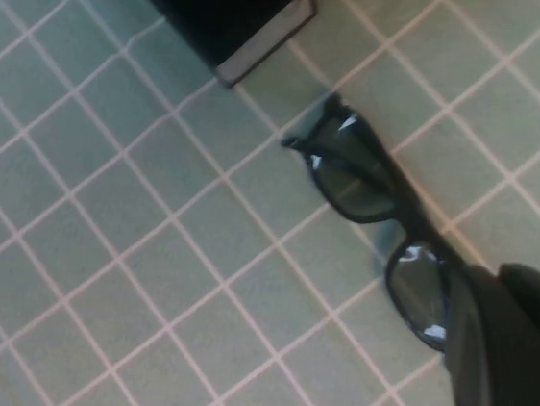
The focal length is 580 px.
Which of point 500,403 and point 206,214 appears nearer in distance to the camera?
point 500,403

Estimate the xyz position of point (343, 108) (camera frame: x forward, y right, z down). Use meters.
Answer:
(0.337, 0.043, -0.055)

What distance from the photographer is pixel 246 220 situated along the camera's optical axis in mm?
339

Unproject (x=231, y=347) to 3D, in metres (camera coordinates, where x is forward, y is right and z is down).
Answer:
(0.330, -0.022, 0.082)

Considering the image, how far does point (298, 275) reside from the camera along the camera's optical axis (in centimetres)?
33.1

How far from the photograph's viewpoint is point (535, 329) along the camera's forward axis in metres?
0.076

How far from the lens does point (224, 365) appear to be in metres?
0.329

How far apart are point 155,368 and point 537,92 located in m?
0.266

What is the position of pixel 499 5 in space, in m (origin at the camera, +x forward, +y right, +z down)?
(0.340, 0.133, -0.114)

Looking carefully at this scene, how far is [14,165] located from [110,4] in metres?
0.116

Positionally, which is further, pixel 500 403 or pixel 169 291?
pixel 169 291

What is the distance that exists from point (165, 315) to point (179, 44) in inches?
6.39

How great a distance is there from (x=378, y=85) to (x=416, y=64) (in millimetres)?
25

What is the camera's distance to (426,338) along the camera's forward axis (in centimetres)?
31.6

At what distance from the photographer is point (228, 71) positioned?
0.319 m

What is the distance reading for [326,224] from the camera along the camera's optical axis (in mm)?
333

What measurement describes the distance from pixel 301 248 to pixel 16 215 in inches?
6.84

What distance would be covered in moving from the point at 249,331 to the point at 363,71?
165 millimetres

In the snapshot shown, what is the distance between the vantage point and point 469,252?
12.63 inches

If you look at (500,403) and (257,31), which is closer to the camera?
(500,403)

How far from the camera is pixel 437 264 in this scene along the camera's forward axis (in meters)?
0.320
